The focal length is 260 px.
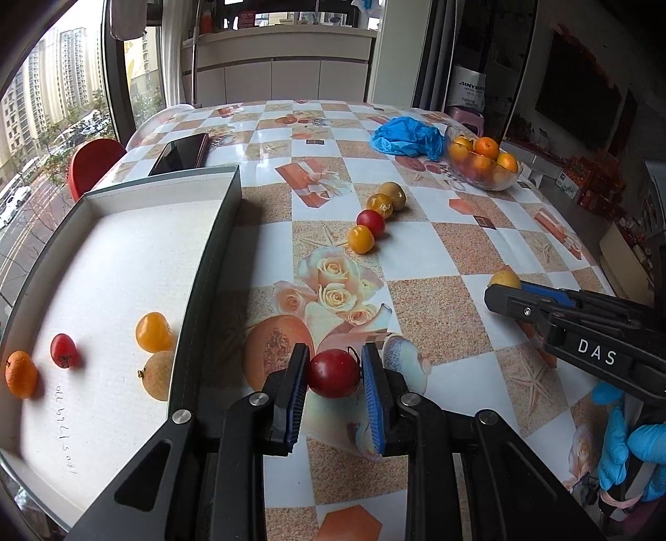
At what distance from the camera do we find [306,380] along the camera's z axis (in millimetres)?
107

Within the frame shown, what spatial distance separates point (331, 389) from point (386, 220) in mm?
163

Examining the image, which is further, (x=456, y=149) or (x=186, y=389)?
(x=456, y=149)

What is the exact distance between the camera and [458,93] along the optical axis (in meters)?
1.183

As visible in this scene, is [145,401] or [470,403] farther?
[470,403]

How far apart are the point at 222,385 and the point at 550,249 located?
0.364 m

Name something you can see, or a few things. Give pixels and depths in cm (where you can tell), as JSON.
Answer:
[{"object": "dark red fruit", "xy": [334, 373], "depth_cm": 10.5}, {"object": "white box", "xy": [124, 258], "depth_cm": 16.6}, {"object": "red chair", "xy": [94, 165]}, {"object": "orange fruit", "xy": [21, 373]}, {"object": "dark phone", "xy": [180, 153], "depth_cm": 28.2}]

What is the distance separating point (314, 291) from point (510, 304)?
0.427ft

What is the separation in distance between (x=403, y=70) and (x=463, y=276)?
155.4 centimetres

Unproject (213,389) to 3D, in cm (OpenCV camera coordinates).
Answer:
(-6.7, 5.8, 12.1)

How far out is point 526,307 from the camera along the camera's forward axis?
0.124 meters

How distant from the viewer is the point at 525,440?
10.9 cm

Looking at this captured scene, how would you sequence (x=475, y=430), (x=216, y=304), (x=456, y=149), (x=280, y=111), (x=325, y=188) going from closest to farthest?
(x=475, y=430) → (x=216, y=304) → (x=325, y=188) → (x=456, y=149) → (x=280, y=111)

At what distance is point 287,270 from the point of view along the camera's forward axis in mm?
177

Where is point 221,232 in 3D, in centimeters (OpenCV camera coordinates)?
(-8.1, -3.6, 16.5)

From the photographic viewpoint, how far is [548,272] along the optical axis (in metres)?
0.210

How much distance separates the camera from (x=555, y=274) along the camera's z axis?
0.687 ft

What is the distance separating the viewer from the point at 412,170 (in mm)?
297
